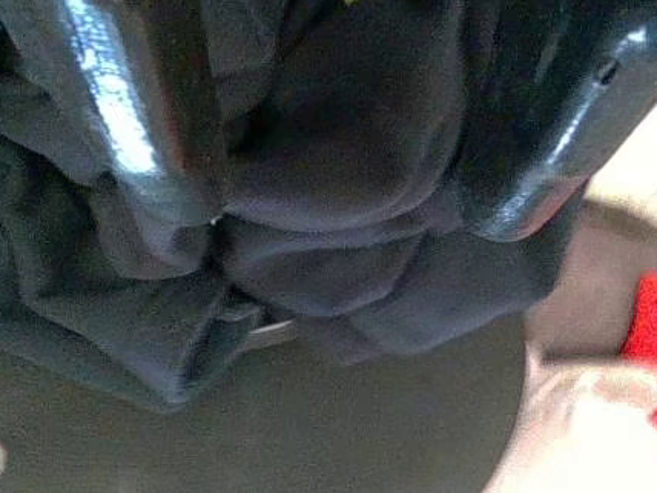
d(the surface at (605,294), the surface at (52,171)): 46.2 cm.
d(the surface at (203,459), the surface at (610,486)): 33.8 cm.
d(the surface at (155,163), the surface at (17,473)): 16.2 cm.
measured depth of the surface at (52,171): 17.3 cm.
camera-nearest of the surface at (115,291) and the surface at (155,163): The surface at (155,163).
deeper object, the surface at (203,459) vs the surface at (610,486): The surface at (610,486).
